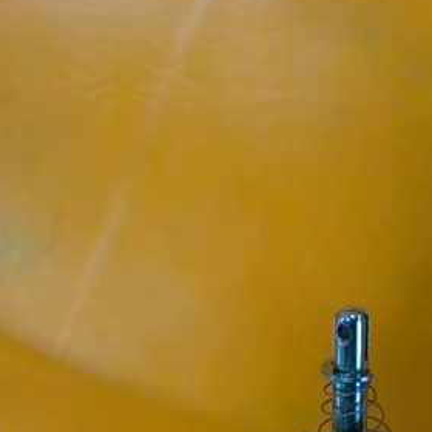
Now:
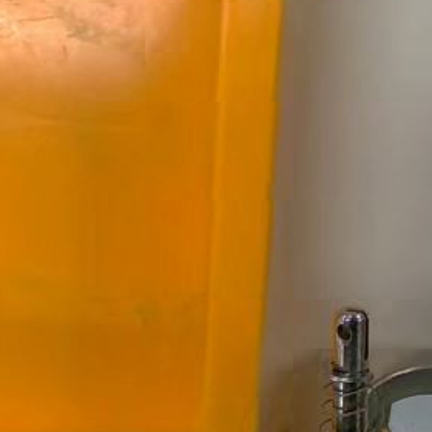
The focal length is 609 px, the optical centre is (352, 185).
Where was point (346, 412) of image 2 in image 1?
moved
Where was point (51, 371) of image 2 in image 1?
out of view
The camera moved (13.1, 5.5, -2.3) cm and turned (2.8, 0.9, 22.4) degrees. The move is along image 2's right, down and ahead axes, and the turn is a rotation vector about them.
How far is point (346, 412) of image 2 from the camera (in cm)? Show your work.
Match in image 1: it moved, so can't triangulate
Estimated depth ≈ 9.9 cm
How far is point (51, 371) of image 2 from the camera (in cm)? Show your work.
Match in image 1: out of view, so can't triangulate
Estimated depth ≈ 24.4 cm
